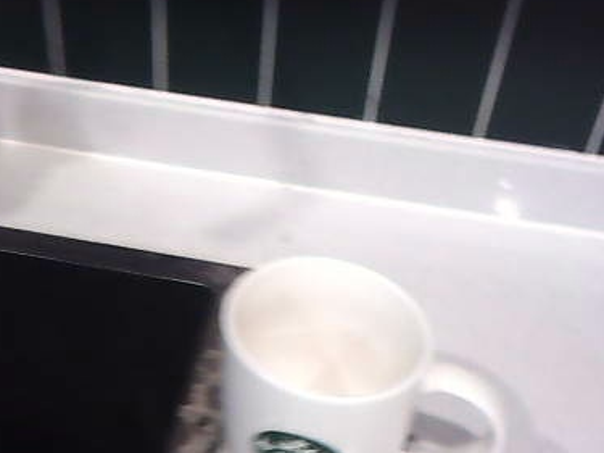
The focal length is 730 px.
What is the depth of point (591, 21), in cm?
46.8
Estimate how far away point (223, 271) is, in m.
0.462
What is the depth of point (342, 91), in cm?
51.9
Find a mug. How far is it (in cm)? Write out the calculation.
Location: (363, 374)
Edge pixels: (224, 421), (432, 349)
Size in pixels = √((432 - 224)² + (421 - 349)²) = 220 px
Physical size ≈ 9.6 cm
Depth = focal length · physical size / size in pixels = 730 · 9.6 / 220 = 31.9 cm
